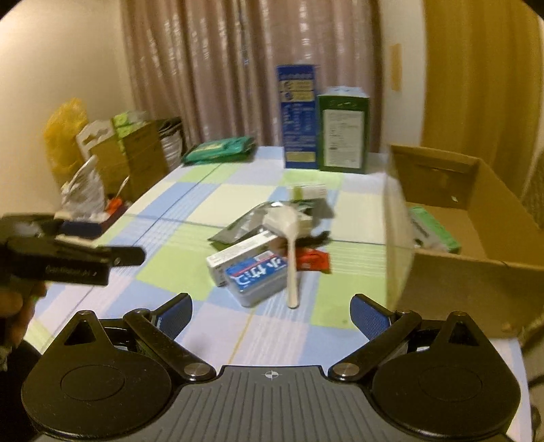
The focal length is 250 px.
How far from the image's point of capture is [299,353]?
0.872ft

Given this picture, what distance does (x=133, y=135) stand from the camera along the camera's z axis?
44.81 inches

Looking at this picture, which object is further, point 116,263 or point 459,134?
point 459,134

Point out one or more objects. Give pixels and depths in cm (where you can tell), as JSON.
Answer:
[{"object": "white plastic spoon", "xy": [289, 238], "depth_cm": 35.1}, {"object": "green box", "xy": [434, 229], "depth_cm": 33.2}, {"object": "open cardboard box", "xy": [476, 258]}, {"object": "blue-labelled tin", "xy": [256, 277], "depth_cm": 32.7}]

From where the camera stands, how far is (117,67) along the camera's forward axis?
1423 millimetres

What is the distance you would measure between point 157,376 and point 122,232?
1.776 feet

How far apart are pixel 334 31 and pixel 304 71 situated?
1.04 metres

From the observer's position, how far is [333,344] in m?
0.27

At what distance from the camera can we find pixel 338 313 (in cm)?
30.5

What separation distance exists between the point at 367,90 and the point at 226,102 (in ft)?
2.97

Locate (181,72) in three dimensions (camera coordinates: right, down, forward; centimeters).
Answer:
(-60.4, -110.3, 139.2)

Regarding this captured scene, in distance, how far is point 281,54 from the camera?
4.156 feet

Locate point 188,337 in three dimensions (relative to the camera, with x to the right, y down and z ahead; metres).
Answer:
(-0.103, 0.128, 0.291)

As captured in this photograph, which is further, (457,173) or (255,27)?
(255,27)

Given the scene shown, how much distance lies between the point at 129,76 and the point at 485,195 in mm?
2257

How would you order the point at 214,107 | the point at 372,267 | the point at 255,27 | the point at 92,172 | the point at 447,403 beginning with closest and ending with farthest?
1. the point at 447,403
2. the point at 372,267
3. the point at 92,172
4. the point at 255,27
5. the point at 214,107

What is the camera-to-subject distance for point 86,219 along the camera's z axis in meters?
1.01

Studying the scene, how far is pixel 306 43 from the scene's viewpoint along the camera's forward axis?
1.19 meters
